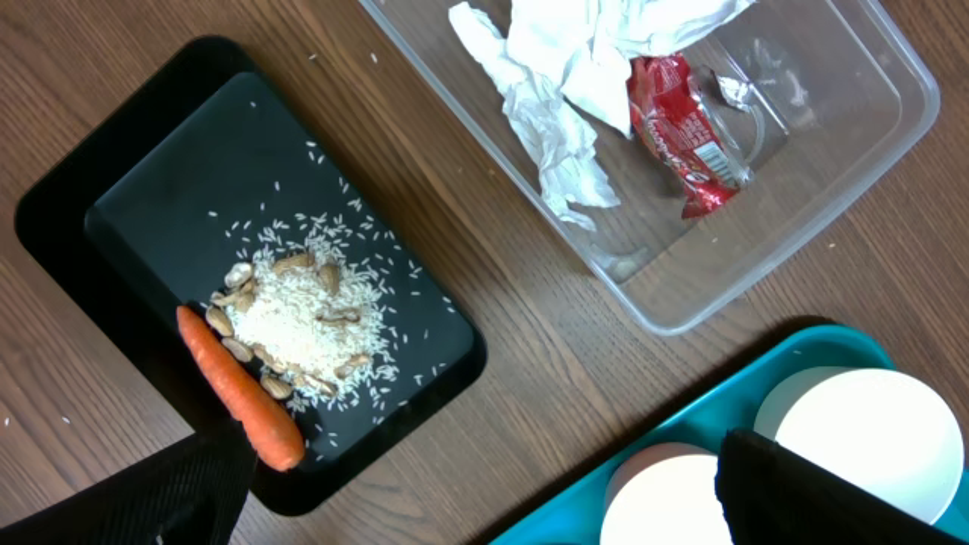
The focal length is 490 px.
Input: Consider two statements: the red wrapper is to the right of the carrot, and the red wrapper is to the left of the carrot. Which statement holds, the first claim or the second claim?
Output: The first claim.
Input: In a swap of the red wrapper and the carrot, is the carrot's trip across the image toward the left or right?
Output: Right.
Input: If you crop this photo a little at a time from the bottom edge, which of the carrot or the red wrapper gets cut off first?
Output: The carrot.
